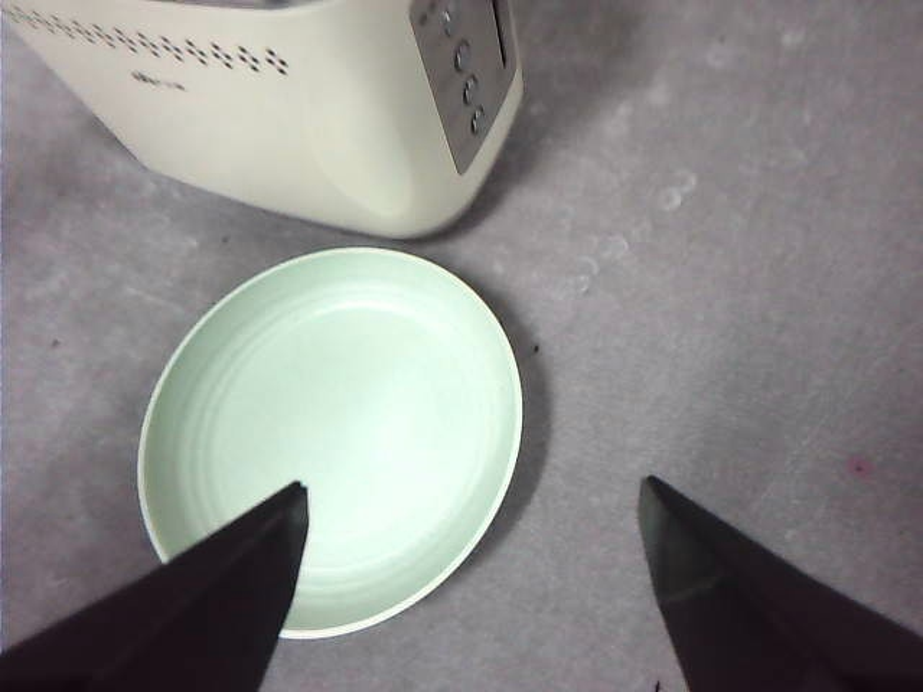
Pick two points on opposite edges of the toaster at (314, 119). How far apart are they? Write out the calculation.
True span ≈ 24.2 cm
Edge pixels: (98, 119), (514, 119)
Apparent span = 514 - 98 = 416 px
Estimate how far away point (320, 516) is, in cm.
32.9
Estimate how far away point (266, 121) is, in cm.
30.3
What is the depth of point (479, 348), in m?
0.344
